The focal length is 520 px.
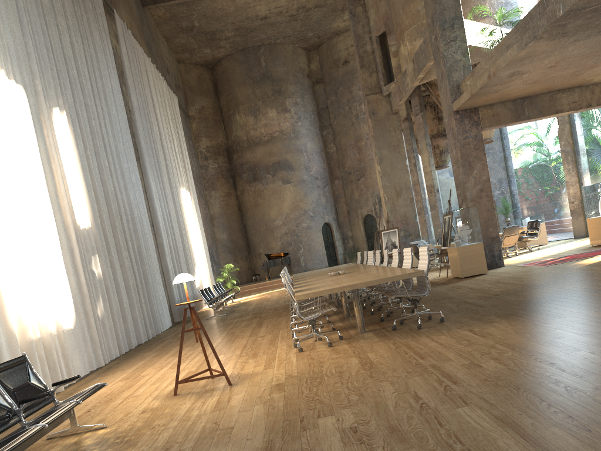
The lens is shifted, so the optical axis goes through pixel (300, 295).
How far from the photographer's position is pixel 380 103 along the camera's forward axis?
18974mm

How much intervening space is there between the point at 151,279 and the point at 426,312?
25.0 ft

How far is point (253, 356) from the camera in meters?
7.07

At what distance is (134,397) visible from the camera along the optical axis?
593 cm

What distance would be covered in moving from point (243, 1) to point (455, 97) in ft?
40.8

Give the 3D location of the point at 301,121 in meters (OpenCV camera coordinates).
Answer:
(0.04, -8.67, 25.72)

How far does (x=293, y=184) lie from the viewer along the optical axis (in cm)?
2555

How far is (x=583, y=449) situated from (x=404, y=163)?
17680mm

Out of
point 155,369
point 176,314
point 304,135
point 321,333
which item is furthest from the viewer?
point 304,135

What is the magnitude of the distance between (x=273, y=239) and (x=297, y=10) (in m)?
10.2

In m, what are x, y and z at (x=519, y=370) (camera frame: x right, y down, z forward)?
(1.74, 0.59, 4.08)

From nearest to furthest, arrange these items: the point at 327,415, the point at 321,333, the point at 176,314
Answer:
the point at 327,415
the point at 321,333
the point at 176,314

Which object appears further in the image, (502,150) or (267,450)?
(502,150)

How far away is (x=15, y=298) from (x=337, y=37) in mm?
23784

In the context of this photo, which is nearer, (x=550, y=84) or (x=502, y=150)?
(x=550, y=84)

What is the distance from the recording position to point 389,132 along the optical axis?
1906 cm

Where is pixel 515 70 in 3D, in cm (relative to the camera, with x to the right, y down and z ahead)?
(405, -424, 975)

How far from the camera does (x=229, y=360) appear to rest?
7123 mm

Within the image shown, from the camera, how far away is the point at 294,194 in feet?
83.9

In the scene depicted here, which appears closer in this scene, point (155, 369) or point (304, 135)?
point (155, 369)

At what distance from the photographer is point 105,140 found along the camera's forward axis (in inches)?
428

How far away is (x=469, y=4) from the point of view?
48.3ft

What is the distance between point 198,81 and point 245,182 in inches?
215
